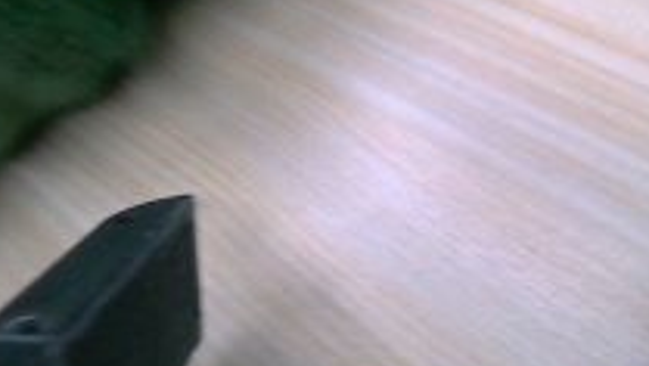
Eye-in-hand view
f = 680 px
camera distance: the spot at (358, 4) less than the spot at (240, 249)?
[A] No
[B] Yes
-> A
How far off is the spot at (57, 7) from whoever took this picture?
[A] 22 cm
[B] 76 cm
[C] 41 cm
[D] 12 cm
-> D
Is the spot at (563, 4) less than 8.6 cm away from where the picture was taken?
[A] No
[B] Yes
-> A
